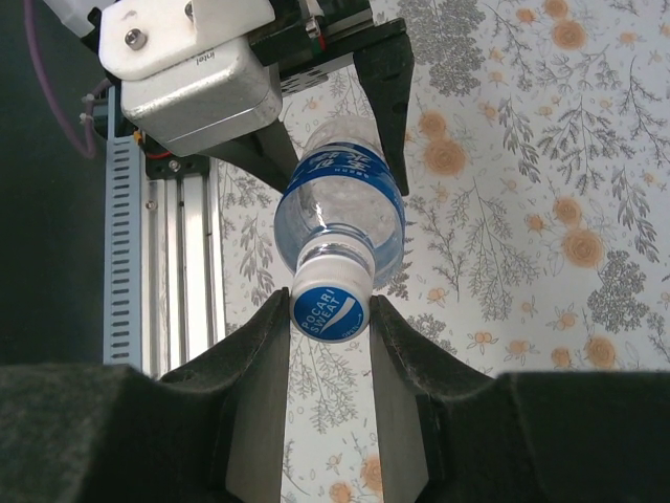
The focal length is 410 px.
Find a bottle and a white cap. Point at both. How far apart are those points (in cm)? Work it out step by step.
Bottle: pixel (340, 212), depth ≈ 17.1 cm
White cap: pixel (331, 292), depth ≈ 13.7 cm
Difference in the image plane ≈ 3.0 cm
Depth difference = 17.1 - 13.7 = 3.4 cm
Straight-line distance = sqrt(difference in the image plane^2 + depth difference^2) = sqrt(3.0^2 + 3.4^2) = 4.5 cm
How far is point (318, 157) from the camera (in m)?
0.191
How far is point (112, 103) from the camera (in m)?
0.494
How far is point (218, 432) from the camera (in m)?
0.053
